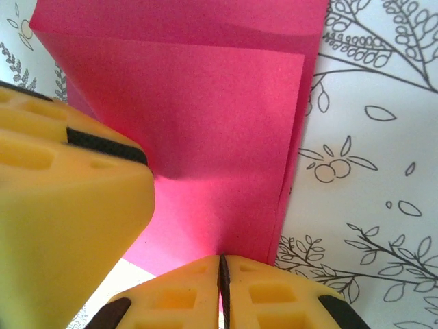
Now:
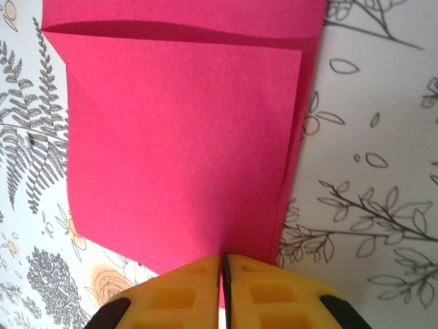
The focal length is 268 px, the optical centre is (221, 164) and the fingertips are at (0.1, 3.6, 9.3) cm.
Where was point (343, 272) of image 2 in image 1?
[368, 314]
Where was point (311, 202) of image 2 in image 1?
[337, 243]
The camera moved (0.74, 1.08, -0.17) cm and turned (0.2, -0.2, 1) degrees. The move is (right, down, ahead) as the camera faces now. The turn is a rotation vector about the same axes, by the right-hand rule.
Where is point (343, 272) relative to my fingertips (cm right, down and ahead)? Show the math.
In image 1: (368, 314)
Lens distortion: small
With the camera's turn undone = (368, 314) rotated by (-0.2, 0.2, -1) degrees = (372, 313)
Shift in y = 313 - 272 = 41 px
Pixels from centre = 313 - 164 = 149 px
Depth = (focal length × move down - pixels from centre × move ahead) / shift = (268 × 1.08 - 149 × (-0.17)) / 41 = (289.44 - (-25.33)) / 41 = 314.77 / 41 = 7.7 cm
Right of the camera = (x - centre x) × depth / focal length = (343 - 221) × 7.7 / 268 = 3.5 cm
Down from the camera = (y - centre y) × depth / focal length = (272 - 164) × 7.7 / 268 = 3.1 cm
Offset = (right, down, depth) - fingertips = (3.5, 3.1, 7.7) - (0.1, 3.6, 9.3) = (3.4, -0.5, -1.6) cm
Would closing now pinch that exact spot? maybe
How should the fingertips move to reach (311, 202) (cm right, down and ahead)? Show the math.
In image 1: (337, 243)
Lens distortion: small
With the camera's turn undone = (337, 243) rotated by (-0.2, 0.2, -1) degrees = (340, 242)
Shift in y = 242 - 202 = 40 px
Pixels from centre = 242 - 164 = 78 px
Depth = (focal length × move down - pixels from centre × move ahead) / shift = (268 × 1.08 - 78 × (-0.17)) / 40 = (289.44 - (-13.26)) / 40 = 302.7 / 40 = 7.6 cm
Right of the camera = (x - centre x) × depth / focal length = (311 - 221) × 7.6 / 268 = 2.6 cm
Down from the camera = (y - centre y) × depth / focal length = (202 - 164) × 7.6 / 268 = 1.1 cm
Offset = (right, down, depth) - fingertips = (2.6, 1.1, 7.6) - (0.1, 3.6, 9.3) = (2.5, -2.5, -1.7) cm
Would closing now pinch that exact spot? no
